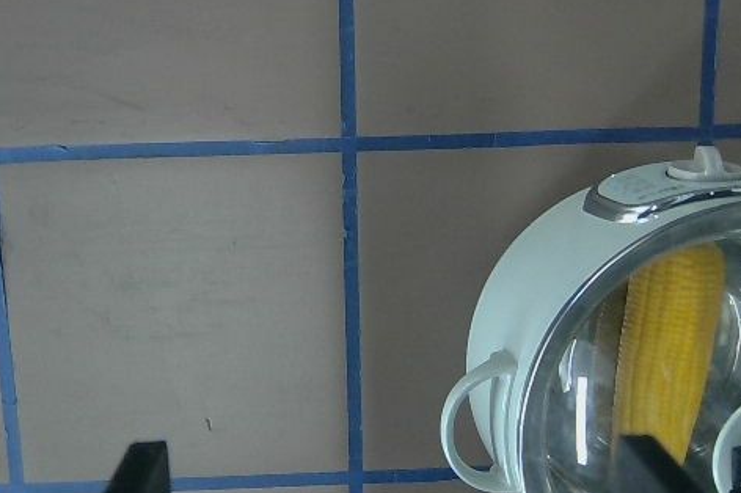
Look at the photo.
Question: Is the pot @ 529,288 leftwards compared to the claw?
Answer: No.

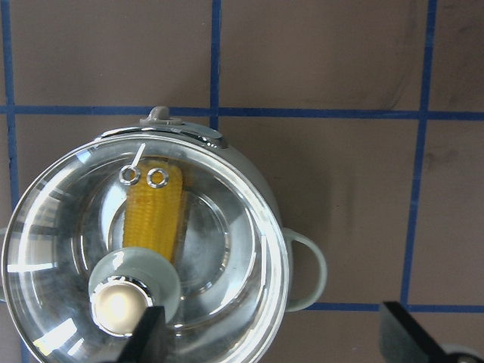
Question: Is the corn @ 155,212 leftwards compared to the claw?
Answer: Yes.

